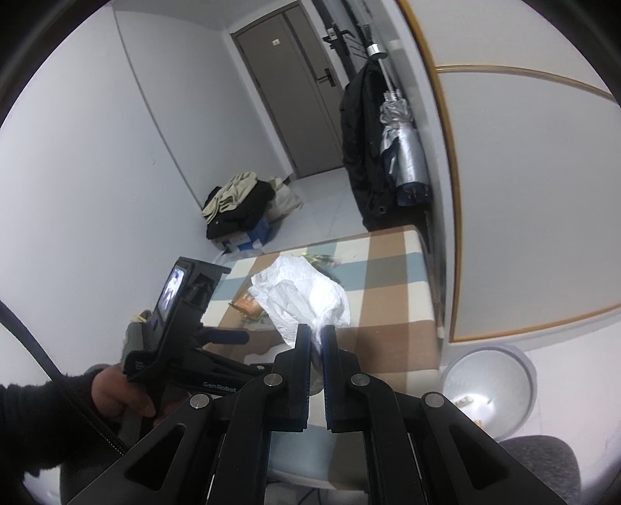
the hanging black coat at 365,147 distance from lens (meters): 0.443
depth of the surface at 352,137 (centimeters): 42.6
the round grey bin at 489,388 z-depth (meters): 0.407
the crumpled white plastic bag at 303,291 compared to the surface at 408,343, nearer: crumpled white plastic bag at 303,291
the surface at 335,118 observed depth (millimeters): 2067
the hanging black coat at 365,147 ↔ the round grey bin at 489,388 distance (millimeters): 618
